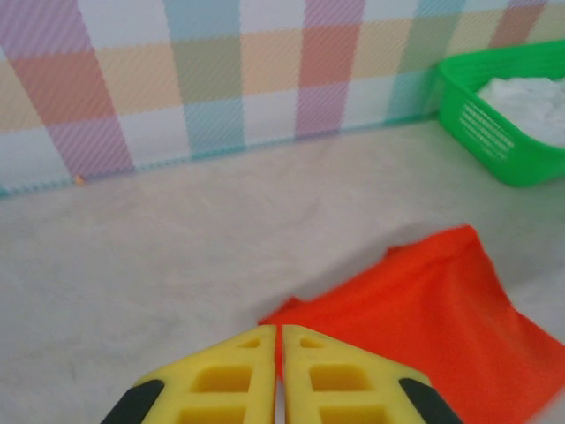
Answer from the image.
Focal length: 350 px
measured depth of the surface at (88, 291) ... 37.9 cm
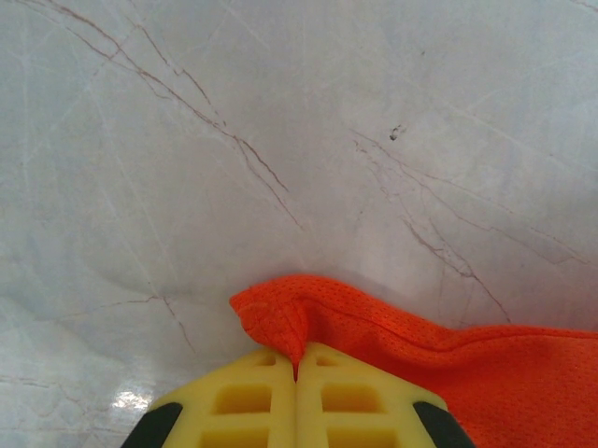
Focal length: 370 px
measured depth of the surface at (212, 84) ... 7.9 cm
